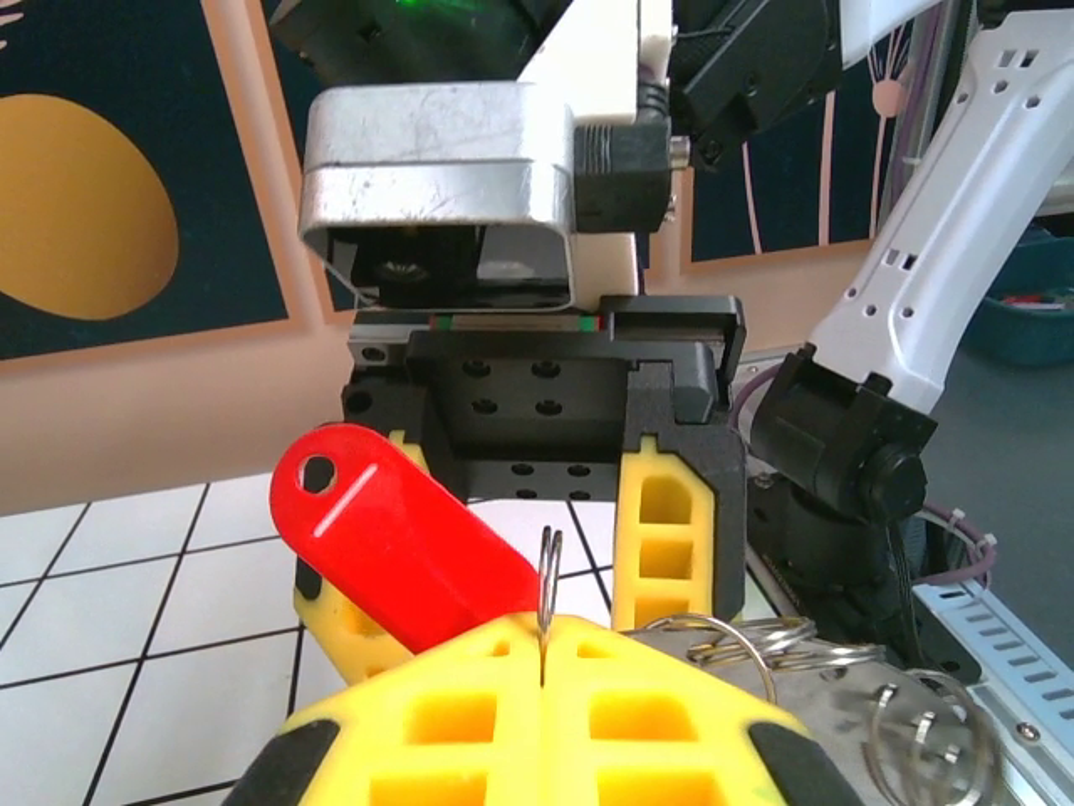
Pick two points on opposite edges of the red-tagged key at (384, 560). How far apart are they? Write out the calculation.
Actual size ≈ 2.4 cm
Endpoints: (351, 598), (446, 490)
Size in the image = sqrt((446 - 351)^2 + (598 - 490)^2) = 144 px
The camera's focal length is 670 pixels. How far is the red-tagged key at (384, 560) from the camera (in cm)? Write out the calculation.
Depth = focal length * actual size / size in the image = 670 * 2.4 / 144 = 11.2 cm
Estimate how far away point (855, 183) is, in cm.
65.6
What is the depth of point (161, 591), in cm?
47.2
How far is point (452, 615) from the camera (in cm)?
10.9
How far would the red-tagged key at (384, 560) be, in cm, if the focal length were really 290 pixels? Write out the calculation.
Depth = focal length * actual size / size in the image = 290 * 2.4 / 144 = 4.8 cm
